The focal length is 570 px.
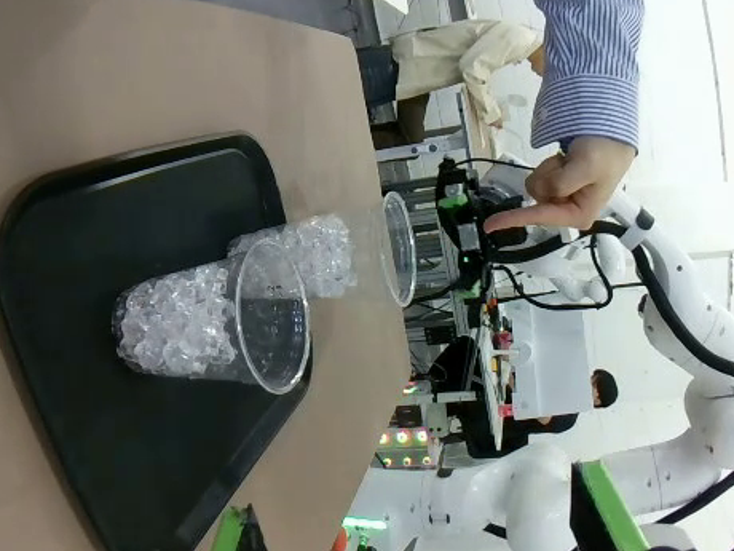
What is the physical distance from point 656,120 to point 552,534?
3907 mm

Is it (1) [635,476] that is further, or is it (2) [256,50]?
(1) [635,476]

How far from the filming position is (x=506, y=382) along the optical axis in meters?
2.819

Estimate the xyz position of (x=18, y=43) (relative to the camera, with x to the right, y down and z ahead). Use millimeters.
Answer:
(-207, -142, 280)

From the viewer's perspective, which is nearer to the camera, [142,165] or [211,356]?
[211,356]

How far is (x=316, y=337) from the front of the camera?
0.660 metres

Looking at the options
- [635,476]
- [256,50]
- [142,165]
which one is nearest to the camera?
[142,165]

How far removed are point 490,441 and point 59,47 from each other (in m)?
3.047

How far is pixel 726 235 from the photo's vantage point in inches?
152.22

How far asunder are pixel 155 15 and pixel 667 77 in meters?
4.238

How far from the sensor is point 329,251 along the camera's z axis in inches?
17.11

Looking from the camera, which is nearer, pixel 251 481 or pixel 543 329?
pixel 251 481

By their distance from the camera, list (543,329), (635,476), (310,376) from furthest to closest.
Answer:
(543,329) > (635,476) > (310,376)

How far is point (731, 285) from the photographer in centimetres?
390.3

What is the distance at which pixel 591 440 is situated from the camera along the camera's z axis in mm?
3882

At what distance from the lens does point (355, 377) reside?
2.521ft

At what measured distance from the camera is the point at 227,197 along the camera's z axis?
19.72 inches

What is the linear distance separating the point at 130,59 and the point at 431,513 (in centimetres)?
78.9

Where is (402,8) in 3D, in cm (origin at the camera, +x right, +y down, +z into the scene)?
(7.2, -61.0, 121.9)

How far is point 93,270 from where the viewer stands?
0.340 metres

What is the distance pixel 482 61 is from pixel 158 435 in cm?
215.0

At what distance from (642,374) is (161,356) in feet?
14.890

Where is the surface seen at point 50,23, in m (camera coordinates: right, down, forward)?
(-0.200, -0.164, 0.303)
